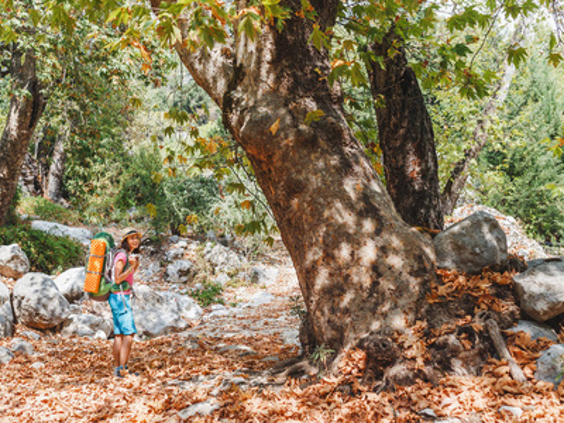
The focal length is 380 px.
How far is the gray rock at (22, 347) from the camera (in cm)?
529.3
